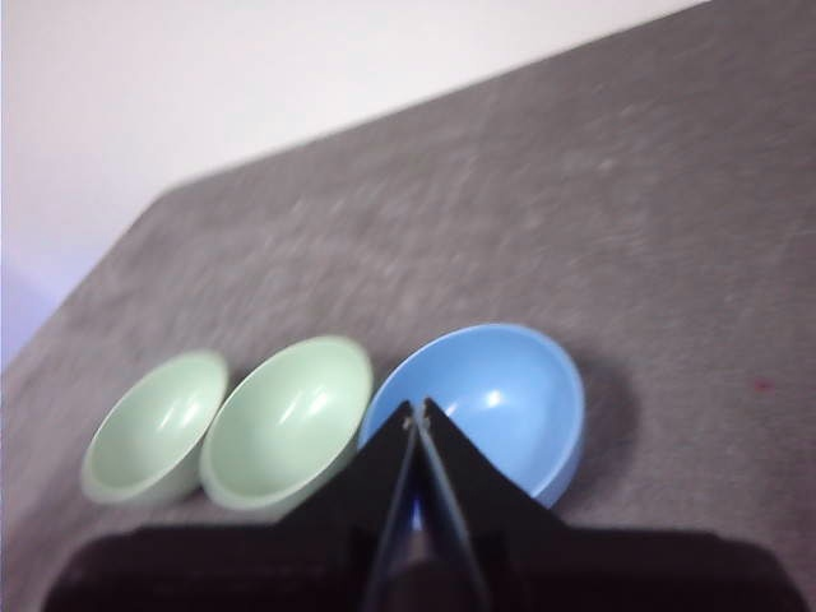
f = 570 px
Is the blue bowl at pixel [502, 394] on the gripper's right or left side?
Right
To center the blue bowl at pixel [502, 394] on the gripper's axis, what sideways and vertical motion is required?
Right 5.6 cm; down 12.0 cm
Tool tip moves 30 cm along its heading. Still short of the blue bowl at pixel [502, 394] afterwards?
No
